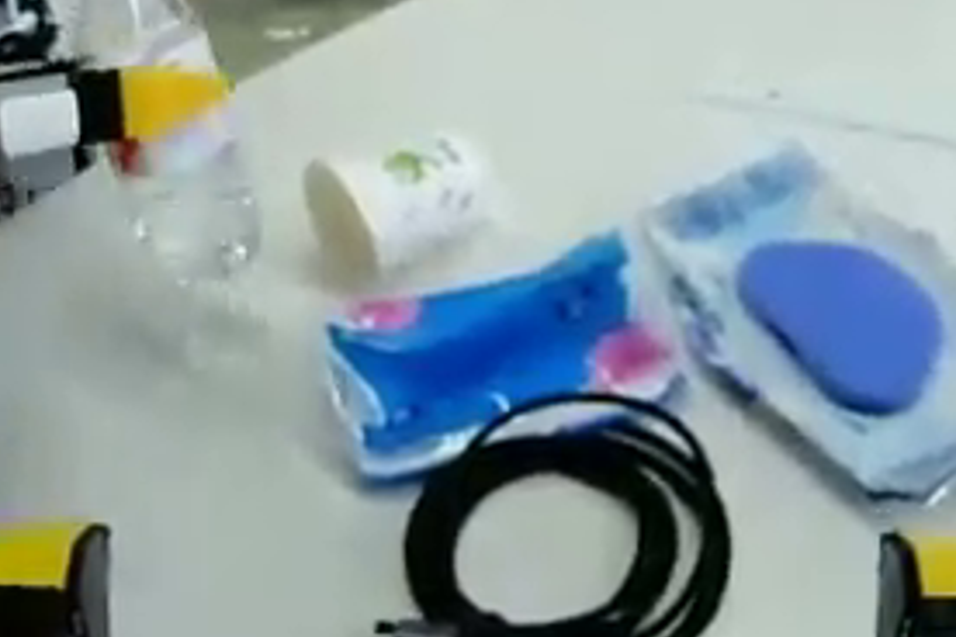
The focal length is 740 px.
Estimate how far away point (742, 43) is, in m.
0.59
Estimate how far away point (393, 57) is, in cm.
69.8
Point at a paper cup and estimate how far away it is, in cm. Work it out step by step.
Position in the image: (386, 205)
Endpoints: (388, 149), (411, 261)
Size in pixels = sqrt((411 - 388)^2 + (261 - 149)^2) = 114 px
Real size ≈ 5.7 cm
Distance from the camera = focal length * real size / size in pixels = 740 * 5.7 / 114 = 37.0 cm
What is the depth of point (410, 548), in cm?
23.1
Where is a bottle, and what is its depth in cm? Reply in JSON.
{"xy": [195, 212], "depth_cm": 30.2}
